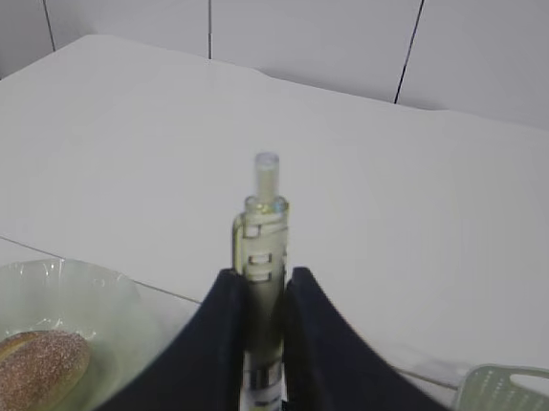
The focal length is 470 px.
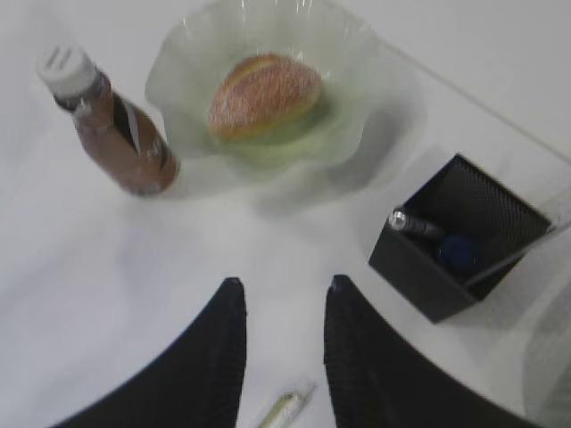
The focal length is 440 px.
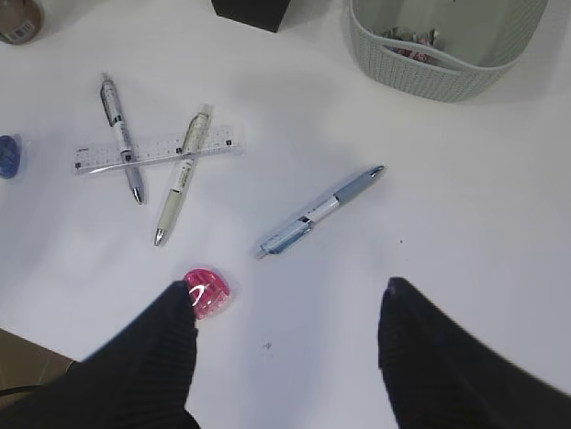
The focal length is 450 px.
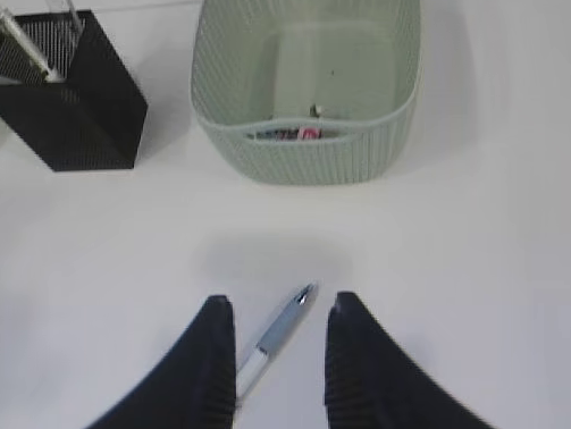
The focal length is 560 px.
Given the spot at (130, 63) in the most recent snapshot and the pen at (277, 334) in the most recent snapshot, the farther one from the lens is the spot at (130, 63) in the most recent snapshot.
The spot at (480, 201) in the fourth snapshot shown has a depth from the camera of 15.3 inches.
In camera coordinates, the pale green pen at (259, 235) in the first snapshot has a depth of 4.2 inches.
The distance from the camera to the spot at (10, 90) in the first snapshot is 33.0 inches.
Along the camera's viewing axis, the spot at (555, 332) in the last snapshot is 13.4 inches out.
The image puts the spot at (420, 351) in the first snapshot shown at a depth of 19.2 inches.
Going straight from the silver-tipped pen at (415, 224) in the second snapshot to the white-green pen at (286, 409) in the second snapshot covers 6.6 inches.
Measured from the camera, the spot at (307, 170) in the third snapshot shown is 17.2 inches away.
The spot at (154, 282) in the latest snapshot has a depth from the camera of 15.8 inches.
